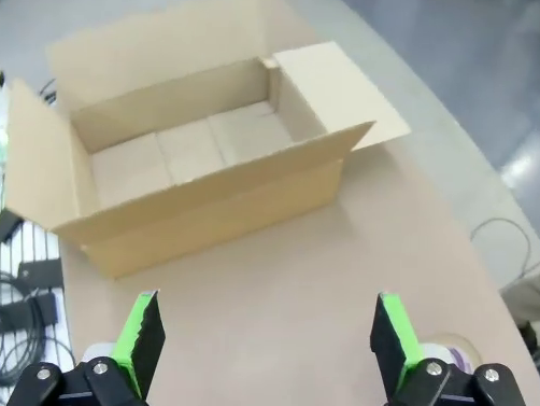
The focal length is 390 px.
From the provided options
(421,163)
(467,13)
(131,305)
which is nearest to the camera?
(131,305)

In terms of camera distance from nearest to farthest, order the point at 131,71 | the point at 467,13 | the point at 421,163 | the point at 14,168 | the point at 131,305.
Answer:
the point at 14,168 < the point at 131,305 < the point at 131,71 < the point at 421,163 < the point at 467,13

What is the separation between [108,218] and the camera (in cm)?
38.3

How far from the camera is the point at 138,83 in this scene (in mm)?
572

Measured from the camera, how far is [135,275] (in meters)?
0.524

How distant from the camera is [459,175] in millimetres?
1760

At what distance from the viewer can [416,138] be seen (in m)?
1.871

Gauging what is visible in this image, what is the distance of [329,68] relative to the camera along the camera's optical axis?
1.991ft

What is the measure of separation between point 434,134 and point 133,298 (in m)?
1.805

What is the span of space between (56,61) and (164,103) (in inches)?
7.71

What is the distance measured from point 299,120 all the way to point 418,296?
325 millimetres

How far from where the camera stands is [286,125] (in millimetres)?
674

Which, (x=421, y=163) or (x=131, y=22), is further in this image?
(x=421, y=163)

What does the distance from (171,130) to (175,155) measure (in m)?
0.059

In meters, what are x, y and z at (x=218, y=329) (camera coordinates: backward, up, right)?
(-0.489, -0.164, -0.065)

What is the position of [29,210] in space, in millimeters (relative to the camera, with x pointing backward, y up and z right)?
(-365, -10, -258)

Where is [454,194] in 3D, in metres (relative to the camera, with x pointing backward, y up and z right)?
(-1.700, 0.036, 0.869)

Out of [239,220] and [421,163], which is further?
[421,163]

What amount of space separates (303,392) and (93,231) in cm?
31.6

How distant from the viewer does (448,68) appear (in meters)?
2.212

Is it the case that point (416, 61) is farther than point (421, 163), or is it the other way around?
point (416, 61)

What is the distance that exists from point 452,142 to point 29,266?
1919 millimetres

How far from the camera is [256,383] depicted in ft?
1.478
